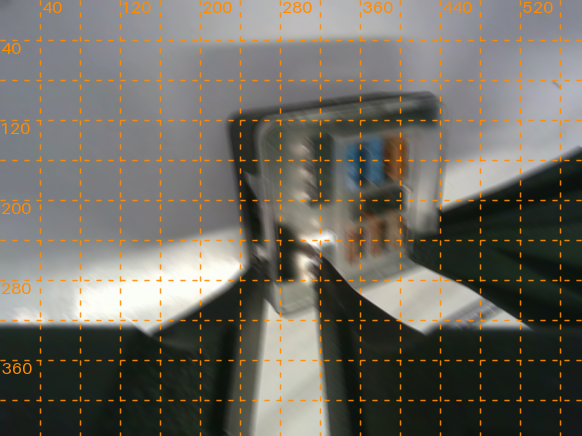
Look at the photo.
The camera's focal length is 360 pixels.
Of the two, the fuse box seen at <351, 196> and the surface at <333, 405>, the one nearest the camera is the surface at <333, 405>.
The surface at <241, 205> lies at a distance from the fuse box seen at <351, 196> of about 50 millimeters.
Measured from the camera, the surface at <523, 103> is 227 millimeters away.
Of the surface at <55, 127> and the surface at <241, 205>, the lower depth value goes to the surface at <55, 127>.
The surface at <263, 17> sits 143 millimeters from the camera.
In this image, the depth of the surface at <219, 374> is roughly 60 millimeters.
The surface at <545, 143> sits 251 millimeters from the camera.
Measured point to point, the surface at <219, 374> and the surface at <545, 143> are 283 millimeters apart.
